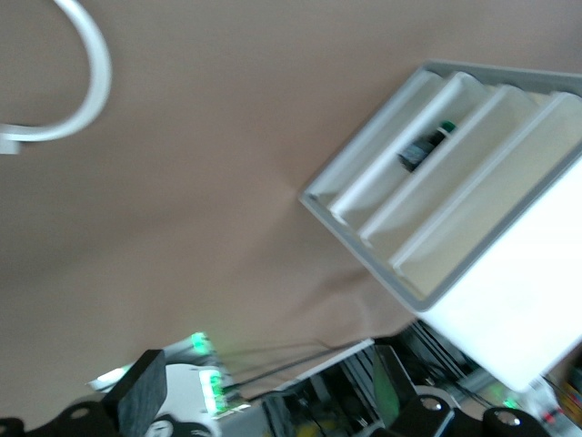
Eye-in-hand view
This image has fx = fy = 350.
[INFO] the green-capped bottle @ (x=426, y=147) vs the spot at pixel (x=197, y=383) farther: the spot at pixel (x=197, y=383)
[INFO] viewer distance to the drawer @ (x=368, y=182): 48.1cm
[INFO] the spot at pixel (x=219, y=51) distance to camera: 41.8cm
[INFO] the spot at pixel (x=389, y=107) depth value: 51.8cm
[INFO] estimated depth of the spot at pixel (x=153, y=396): 13.6cm
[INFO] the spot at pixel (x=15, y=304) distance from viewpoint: 47.1cm
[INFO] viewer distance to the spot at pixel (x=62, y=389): 56.9cm
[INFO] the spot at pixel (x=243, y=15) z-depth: 40.9cm
